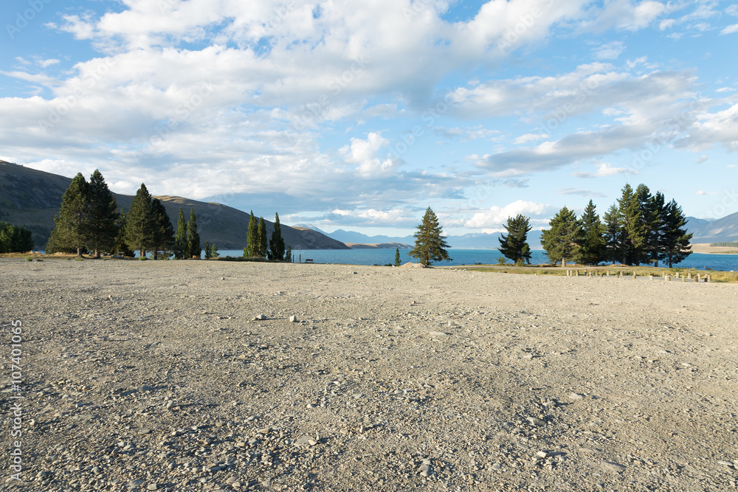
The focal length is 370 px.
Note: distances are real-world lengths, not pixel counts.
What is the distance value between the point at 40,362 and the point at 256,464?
16.0 ft

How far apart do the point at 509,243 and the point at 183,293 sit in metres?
61.9

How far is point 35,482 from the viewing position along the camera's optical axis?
3.17 meters

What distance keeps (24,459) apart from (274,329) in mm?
5281

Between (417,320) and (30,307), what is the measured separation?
34.9 ft

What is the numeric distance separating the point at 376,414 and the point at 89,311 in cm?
947

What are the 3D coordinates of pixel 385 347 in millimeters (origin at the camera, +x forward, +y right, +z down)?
(7371, 327, 2006)

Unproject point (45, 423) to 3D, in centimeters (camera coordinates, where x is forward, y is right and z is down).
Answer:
(410, -355, 195)

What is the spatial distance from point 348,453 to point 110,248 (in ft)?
194

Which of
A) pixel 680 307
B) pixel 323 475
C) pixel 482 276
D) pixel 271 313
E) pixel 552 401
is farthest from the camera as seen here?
pixel 482 276

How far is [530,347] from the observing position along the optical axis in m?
7.57

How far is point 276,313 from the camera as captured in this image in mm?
10539

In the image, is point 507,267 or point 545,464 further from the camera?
point 507,267

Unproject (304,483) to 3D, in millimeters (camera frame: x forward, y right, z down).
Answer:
(3262, -563, 2071)

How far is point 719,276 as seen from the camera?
28.8m

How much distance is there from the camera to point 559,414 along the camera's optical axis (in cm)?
471

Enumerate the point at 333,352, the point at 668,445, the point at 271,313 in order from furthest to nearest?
1. the point at 271,313
2. the point at 333,352
3. the point at 668,445

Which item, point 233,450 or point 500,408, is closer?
point 233,450

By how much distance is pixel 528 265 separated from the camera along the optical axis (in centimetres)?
5784

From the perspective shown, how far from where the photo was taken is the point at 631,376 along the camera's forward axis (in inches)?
239

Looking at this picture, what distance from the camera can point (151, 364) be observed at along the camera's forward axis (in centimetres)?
607

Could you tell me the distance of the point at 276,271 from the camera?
26719 millimetres

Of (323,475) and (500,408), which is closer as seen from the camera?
(323,475)
